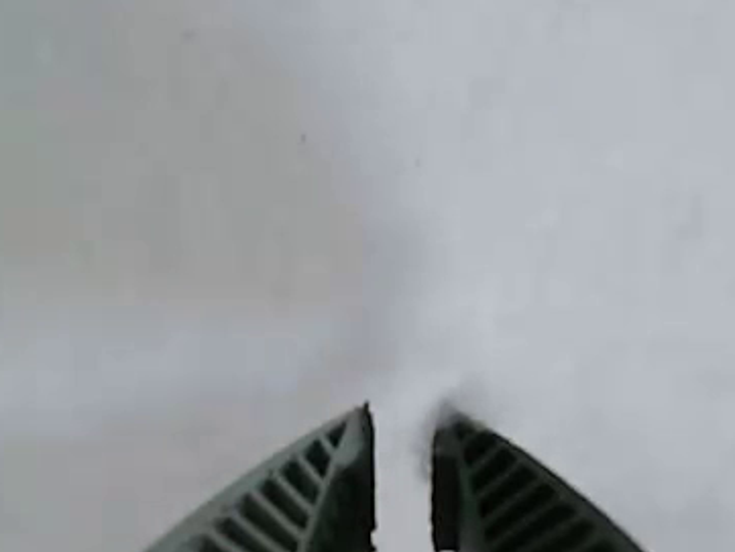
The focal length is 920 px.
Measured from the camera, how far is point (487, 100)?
14.5cm

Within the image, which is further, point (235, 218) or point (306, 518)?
point (235, 218)

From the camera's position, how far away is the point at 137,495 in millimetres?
152

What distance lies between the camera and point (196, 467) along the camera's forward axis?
151mm

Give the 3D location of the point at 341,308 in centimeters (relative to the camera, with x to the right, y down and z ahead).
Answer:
(-0.4, 0.5, 14.8)

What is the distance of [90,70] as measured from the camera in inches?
5.73

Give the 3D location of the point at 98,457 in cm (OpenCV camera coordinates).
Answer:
(-4.3, 2.9, 15.1)

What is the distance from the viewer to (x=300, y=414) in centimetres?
15.0

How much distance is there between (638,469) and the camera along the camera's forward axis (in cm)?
15.0

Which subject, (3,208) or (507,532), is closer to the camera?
(507,532)

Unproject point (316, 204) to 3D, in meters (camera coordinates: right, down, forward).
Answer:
(-0.008, -0.011, 0.147)

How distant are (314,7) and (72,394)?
72mm

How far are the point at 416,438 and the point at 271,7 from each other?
0.07 metres

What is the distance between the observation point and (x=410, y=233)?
0.483 feet

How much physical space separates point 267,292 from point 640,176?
0.06m

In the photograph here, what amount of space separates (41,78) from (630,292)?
9.9 cm

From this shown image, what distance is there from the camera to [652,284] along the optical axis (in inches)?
5.81

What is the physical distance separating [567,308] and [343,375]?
3.8 cm

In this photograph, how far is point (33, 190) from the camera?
0.15m
